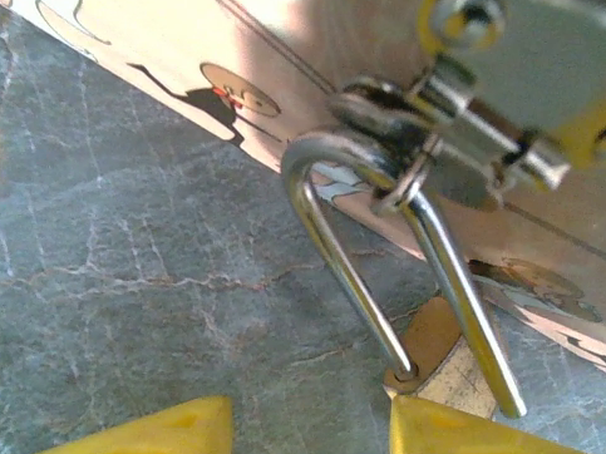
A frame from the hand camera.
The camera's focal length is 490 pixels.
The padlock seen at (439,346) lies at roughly ninety-four millimetres from the camera.
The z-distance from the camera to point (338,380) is one hundred eight millimetres.
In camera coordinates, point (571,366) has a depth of one hundred twenty-six millimetres.
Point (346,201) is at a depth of ninety-five millimetres.
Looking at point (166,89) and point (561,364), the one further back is point (561,364).
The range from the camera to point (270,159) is one hundred millimetres.
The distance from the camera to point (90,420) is ninety-four millimetres.
